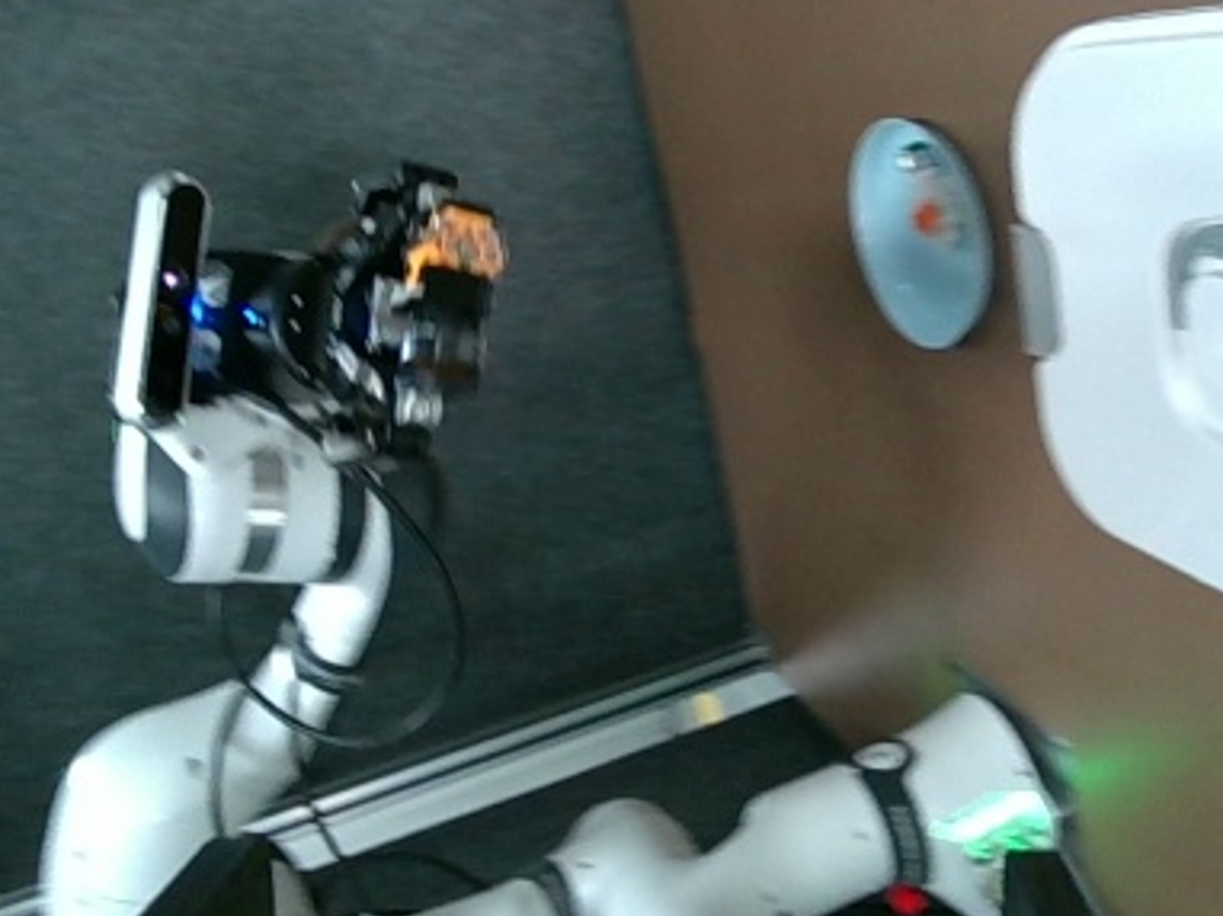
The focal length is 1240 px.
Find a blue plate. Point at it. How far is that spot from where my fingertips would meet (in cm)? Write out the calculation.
Where the fingertips would meet: at (650, 877), depth ≈ 16.4 cm
Blue plate: at (920, 212), depth ≈ 95.4 cm
Ahead = object depth − fingertip depth = 95.4 − 16.4 = 79.0 cm
Right of the fingertips ≈ 15.6 cm
Down from the fingertips ≈ -22.4 cm
Total distance = √(ahead² + right² + down²) = √(79.0² + 15.6² + (-22.4)²) = 83.6 cm
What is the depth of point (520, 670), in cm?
175.1
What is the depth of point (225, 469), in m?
0.614
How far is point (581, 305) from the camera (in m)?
1.645
